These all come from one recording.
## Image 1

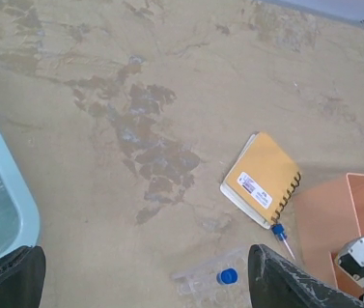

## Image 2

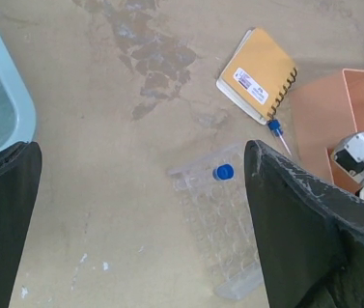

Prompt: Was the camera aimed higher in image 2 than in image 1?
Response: no

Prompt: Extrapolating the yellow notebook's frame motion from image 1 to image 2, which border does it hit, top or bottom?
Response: top

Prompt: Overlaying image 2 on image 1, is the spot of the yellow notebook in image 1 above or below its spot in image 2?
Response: below

